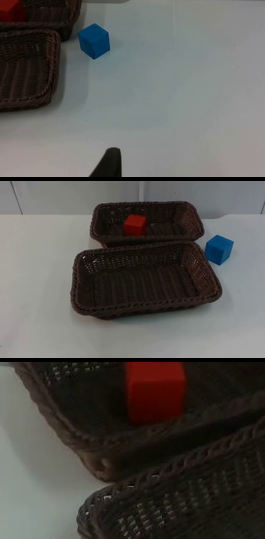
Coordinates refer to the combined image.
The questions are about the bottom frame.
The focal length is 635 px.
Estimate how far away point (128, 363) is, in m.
0.582
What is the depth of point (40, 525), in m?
0.547
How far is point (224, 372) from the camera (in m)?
0.663
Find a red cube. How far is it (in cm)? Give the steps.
Location: (155, 382)
Edges: (126, 385), (185, 385)
Apparent span = 185 - 126 = 59 px
Real span ≈ 5.3 cm
Depth = focal length × real span / apparent span = 635 × 5.3 / 59 = 57.0 cm
